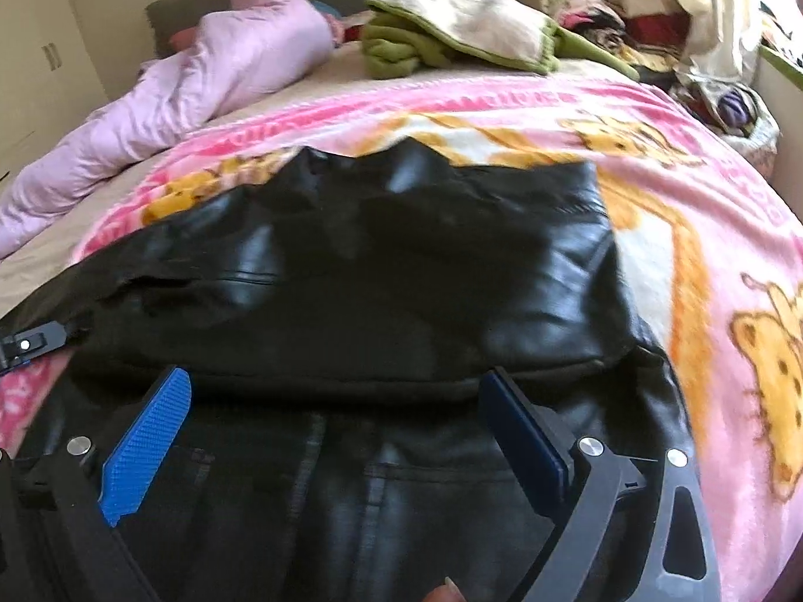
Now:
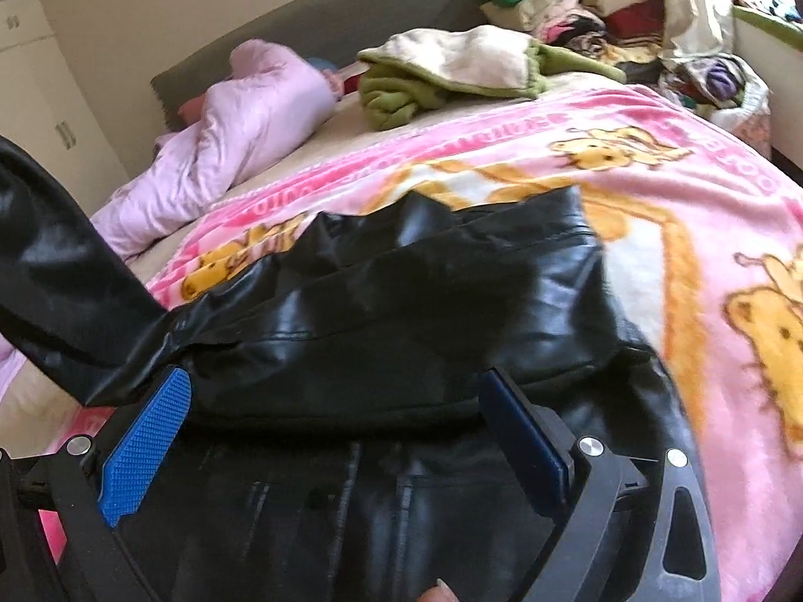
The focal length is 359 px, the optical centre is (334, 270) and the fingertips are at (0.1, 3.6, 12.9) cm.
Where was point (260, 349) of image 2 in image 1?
[217, 290]
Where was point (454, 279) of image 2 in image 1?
[452, 236]
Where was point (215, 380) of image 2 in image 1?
[162, 320]
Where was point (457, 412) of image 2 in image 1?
[445, 395]
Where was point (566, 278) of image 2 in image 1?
[579, 257]
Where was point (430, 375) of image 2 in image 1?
[416, 345]
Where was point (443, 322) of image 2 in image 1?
[435, 284]
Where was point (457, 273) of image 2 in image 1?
[456, 230]
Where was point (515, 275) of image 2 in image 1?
[523, 242]
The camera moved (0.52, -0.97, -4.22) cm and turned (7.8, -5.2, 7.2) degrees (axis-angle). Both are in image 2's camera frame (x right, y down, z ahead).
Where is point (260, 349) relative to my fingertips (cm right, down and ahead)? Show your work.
Match in image 1: (217, 290)
Lens distortion: small
With the camera's turn undone = (217, 290) rotated by (-7.8, 5.2, -7.2) degrees = (257, 351)
Parallax in x = 257 - 260 = -3 px, too small to triangulate
Depth by eye: about 29.8 cm
Right of the camera: about -6.3 cm
Down from the camera: about 6.8 cm
Offset = (right, down, depth) - fingertips = (-6.3, 6.8, 29.8) - (0.1, 3.6, 12.9) = (-6.4, 3.2, 16.9) cm
Would the fingertips close on that exact spot? no
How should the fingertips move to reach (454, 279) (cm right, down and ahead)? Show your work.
Match in image 1: (452, 236)
Lens distortion: small
With the camera's turn undone = (452, 236) rotated by (-7.8, 5.2, -7.2) degrees = (486, 268)
Parallax in x = 486 - 454 = 32 px
Pixels from centre = 486 - 334 = 152 px
Depth = (focal length * move right - pixels from centre * move ahead) / parallax = (359 * 0.52 - 152 * (-4.22)) / 32 = (186.68 - (-641.44)) / 32 = 828.12 / 32 = 25.9 cm
Right of the camera: about 9.0 cm
Down from the camera: about 0.7 cm
Offset = (right, down, depth) - fingertips = (9.0, 0.7, 25.9) - (0.1, 3.6, 12.9) = (8.9, -2.9, 13.0) cm
Would the fingertips close on that exact spot? no
